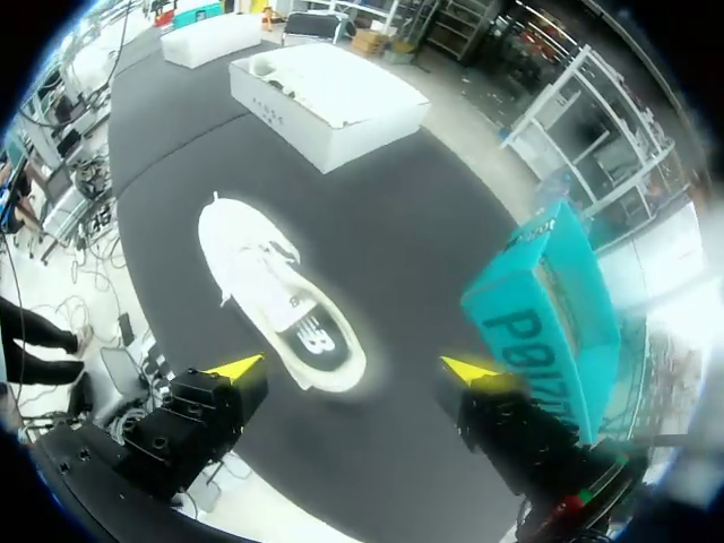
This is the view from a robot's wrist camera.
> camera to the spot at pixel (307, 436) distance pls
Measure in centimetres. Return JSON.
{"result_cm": 25.5}
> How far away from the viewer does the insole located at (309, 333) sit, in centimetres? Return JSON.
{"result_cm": 26.5}
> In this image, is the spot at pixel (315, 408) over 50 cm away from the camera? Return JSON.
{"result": false}
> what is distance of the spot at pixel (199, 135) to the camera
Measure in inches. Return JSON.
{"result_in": 14.1}
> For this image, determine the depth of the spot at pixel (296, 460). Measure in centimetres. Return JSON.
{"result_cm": 23.8}
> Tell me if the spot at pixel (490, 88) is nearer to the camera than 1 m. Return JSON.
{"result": false}
